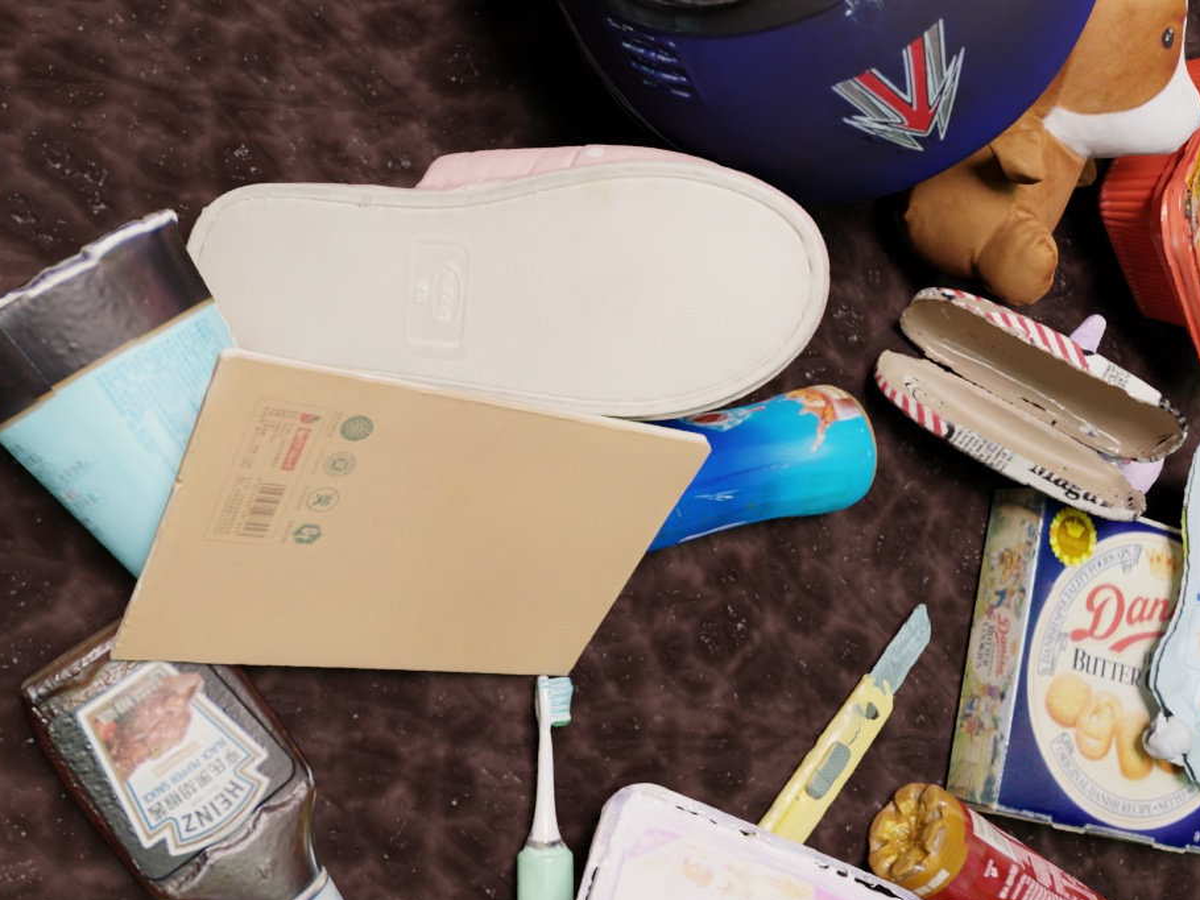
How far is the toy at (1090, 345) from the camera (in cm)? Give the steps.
Opposite edges: (1081, 323), (1150, 488)
Actual size ≈ 10.4 cm
Size in pixels = √((1150 - 1081)² + (488 - 323)²) = 179 px
Focal length ≈ 1210 px
Distance from the camera = focal length × actual size / size in pixels = 1210 × 10.4 / 179 = 70.3 cm
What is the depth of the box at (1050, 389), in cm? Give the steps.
Opposite edges: (906, 307), (1178, 449)
Actual size ≈ 16.5 cm
Size in pixels = √((1178 - 906)² + (449 - 307)²) = 307 px
Distance from the camera = focal length × actual size / size in pixels = 1210 × 16.5 / 307 = 65.0 cm
